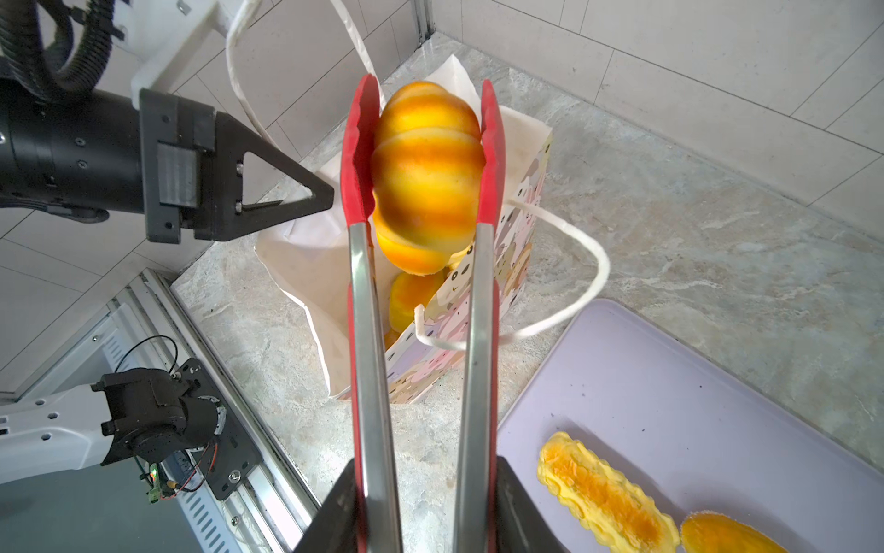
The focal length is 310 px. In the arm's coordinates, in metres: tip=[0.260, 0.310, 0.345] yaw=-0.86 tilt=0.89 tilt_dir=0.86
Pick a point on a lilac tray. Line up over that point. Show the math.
Lilac tray: at (695, 436)
Spot straight below the gripper: (421, 477)
Error right in the picture ≈ 0.260 m
Error up in the picture ≈ 0.014 m
Picture right, in the arm's axes = (cos(yaw), sin(yaw)) = (cos(-0.86), sin(-0.86)) = (0.652, -0.758)
Picture up, in the arm's axes = (-sin(yaw), cos(yaw)) = (0.758, 0.652)
Move = error right × picture right + error up × picture up = 0.260 × (0.652, -0.758) + 0.014 × (0.758, 0.652) = (0.180, -0.188) m
Target = tip + move = (0.260, 0.310) + (0.180, -0.188) = (0.440, 0.122) m
Distance to move = √(0.180² + (-0.188)²) = 0.260 m
Lined up before the move (within 0.02 m)? 0.260 ≥ 0.02, so no
